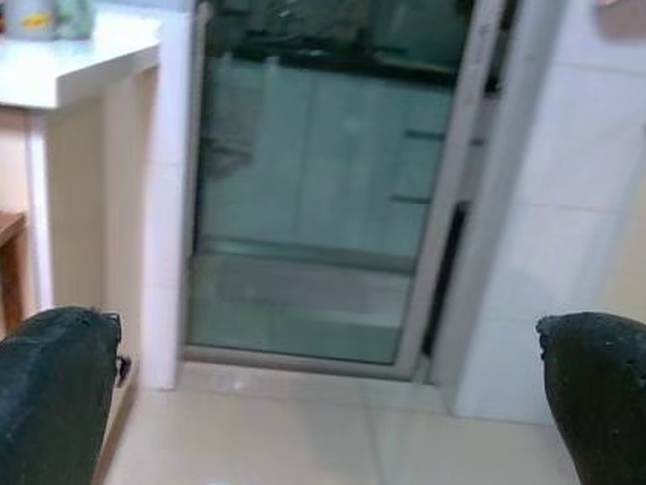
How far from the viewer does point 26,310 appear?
0.74 metres

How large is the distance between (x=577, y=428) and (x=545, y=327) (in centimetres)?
1.9

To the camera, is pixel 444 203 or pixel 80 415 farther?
pixel 444 203

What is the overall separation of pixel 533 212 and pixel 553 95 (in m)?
0.22

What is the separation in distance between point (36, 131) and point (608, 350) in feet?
2.34

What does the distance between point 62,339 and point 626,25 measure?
3.955ft

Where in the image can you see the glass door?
(318, 140)

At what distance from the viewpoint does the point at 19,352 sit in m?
0.07

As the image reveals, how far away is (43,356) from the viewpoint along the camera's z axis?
2.88 inches

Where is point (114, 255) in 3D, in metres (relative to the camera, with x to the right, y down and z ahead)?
(-0.337, 0.022, 0.985)

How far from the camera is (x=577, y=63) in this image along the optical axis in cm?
111.6

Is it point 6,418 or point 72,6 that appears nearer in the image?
point 6,418

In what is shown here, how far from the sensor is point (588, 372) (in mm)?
87

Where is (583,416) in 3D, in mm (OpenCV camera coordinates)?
(37, 25, 90)

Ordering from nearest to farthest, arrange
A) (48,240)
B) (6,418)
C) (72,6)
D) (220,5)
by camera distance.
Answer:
(6,418), (48,240), (72,6), (220,5)

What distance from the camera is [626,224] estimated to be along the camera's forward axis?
1.22 metres

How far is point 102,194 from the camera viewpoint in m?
0.88

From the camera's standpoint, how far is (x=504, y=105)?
1.24 meters
